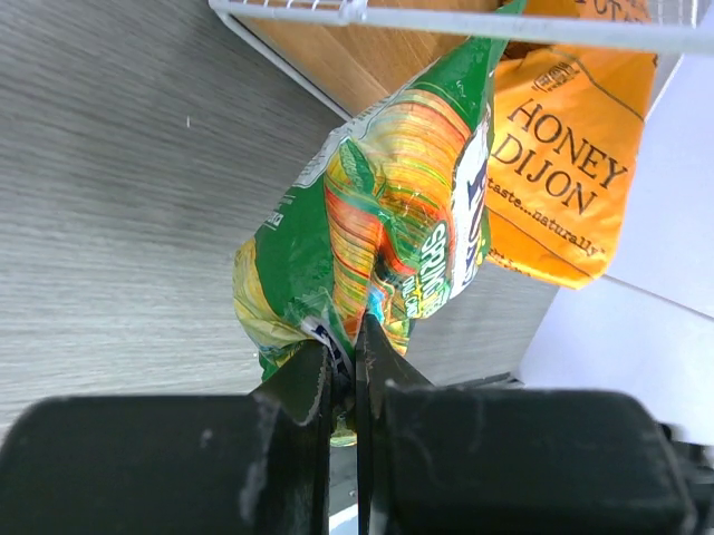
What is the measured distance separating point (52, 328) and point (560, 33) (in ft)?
0.66

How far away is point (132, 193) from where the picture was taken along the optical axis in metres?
0.18

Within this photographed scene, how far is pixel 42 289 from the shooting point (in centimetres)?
16.8

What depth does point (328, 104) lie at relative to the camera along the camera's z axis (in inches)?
8.80

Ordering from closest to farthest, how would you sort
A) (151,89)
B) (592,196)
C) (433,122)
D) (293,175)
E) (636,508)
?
1. (636,508)
2. (433,122)
3. (151,89)
4. (293,175)
5. (592,196)

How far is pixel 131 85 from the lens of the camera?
16.0 centimetres

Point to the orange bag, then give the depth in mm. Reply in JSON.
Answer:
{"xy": [569, 167], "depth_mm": 276}

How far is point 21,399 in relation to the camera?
0.18m

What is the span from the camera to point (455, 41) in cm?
25.4

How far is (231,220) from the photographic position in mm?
215

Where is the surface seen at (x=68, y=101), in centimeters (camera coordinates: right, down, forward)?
(-10.0, -5.8, 14.9)

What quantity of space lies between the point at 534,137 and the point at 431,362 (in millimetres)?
256

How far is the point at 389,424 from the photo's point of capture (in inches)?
1.59

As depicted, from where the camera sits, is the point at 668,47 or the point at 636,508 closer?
the point at 636,508

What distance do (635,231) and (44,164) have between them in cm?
76.9

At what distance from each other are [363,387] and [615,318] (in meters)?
0.74

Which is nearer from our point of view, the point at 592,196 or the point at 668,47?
the point at 668,47

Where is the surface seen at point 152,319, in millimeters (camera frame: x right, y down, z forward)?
(-98, 23, 207)
